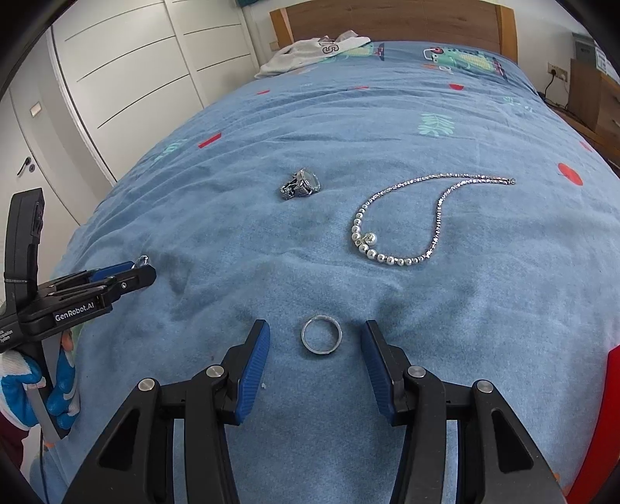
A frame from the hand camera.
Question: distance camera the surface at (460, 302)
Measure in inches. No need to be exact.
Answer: 4 in.

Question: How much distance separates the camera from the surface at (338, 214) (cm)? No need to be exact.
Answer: 16 cm.

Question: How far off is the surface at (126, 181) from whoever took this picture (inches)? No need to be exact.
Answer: 17 in.

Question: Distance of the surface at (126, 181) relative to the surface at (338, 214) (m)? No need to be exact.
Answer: 0.60 m.

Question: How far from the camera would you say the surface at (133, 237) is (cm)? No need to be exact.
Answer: 22 cm.

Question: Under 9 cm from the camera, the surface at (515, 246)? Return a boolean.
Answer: False

